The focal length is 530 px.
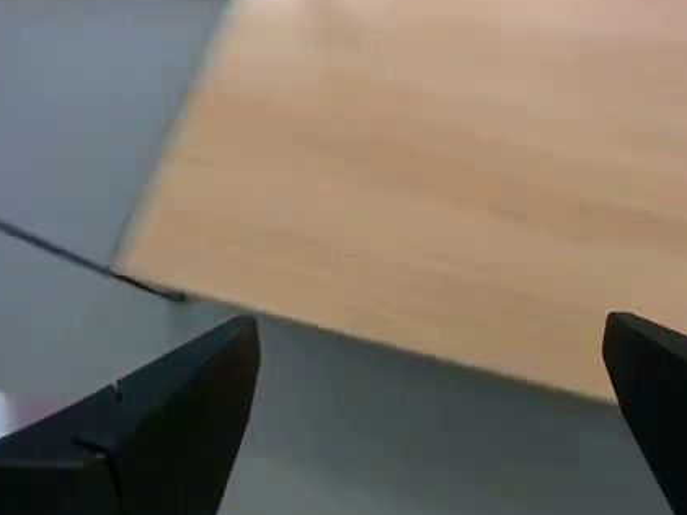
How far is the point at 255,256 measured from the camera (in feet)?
0.684

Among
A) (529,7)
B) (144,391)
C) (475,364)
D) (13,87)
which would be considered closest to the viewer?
(144,391)

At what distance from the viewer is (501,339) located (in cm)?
17.3

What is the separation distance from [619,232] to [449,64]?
0.310 ft

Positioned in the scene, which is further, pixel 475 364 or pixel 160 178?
pixel 160 178

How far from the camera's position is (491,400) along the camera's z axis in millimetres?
212

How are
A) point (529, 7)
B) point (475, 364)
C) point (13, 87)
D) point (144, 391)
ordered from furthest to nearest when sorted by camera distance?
point (13, 87)
point (529, 7)
point (475, 364)
point (144, 391)

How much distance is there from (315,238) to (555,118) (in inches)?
3.98

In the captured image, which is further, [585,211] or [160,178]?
[160,178]

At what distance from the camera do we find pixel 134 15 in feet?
1.124

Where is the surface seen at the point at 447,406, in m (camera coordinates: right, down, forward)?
(0.043, 0.062, 0.215)

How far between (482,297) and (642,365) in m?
0.089

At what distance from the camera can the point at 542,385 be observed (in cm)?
16.7

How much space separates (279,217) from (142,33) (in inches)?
7.85

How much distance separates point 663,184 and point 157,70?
10.95 inches

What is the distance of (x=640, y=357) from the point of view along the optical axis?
0.302ft

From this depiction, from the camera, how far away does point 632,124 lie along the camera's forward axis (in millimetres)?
183

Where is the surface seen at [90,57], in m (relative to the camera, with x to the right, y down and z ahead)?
(-0.155, -0.123, 0.341)

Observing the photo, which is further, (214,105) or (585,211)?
(214,105)

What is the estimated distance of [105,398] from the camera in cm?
7.4

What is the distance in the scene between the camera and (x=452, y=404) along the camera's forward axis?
0.215 meters

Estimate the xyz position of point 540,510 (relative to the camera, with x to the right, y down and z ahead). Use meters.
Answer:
(0.075, 0.097, 0.194)

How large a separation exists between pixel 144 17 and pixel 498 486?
331 millimetres
